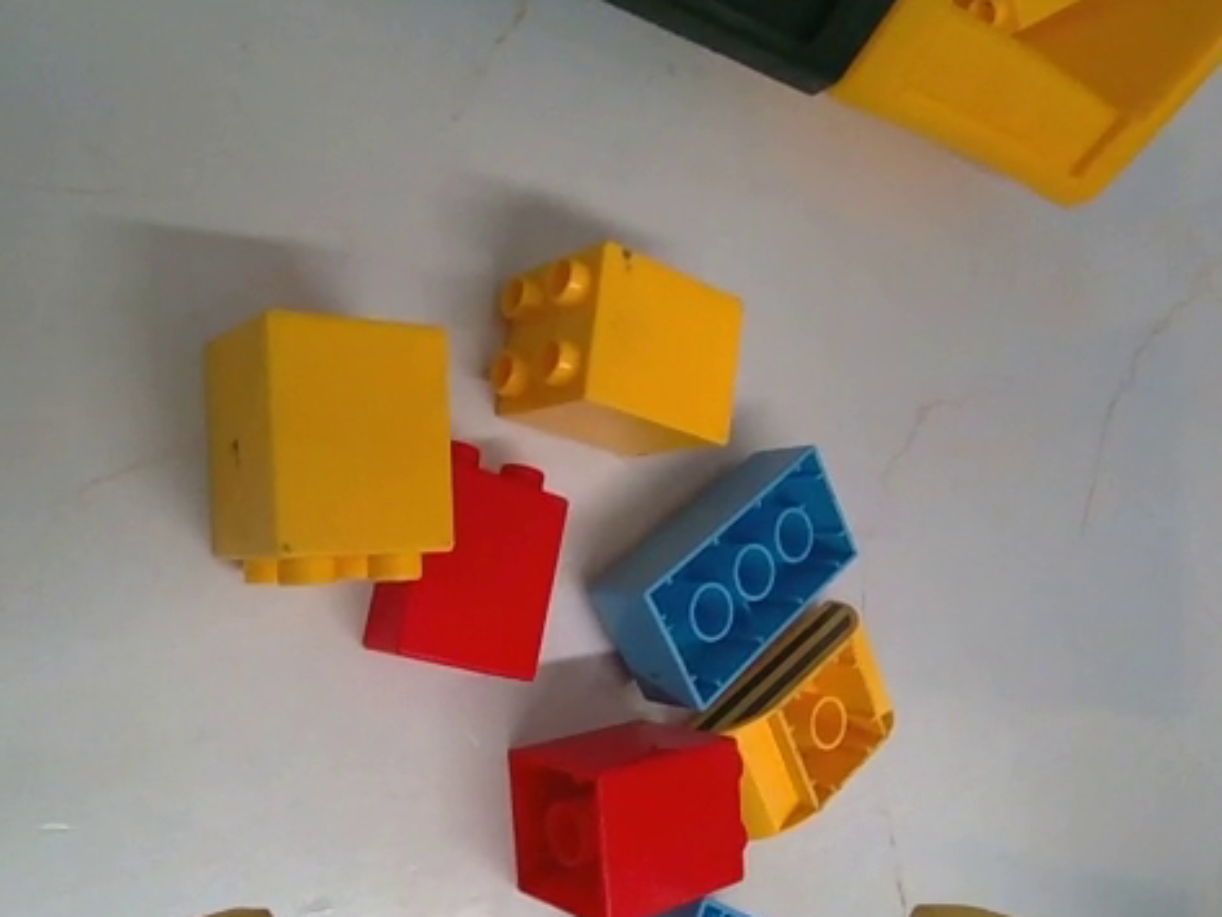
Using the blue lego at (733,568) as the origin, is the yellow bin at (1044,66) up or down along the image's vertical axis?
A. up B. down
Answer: A.
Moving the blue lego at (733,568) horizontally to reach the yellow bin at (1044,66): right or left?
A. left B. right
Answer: B.
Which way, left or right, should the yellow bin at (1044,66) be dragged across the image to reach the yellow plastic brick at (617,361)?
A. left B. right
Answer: A.
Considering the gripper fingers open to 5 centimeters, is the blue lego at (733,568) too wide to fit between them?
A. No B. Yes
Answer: A.
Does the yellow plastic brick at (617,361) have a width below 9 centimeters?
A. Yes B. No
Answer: A.
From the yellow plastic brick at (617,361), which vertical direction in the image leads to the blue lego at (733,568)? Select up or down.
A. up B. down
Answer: B.
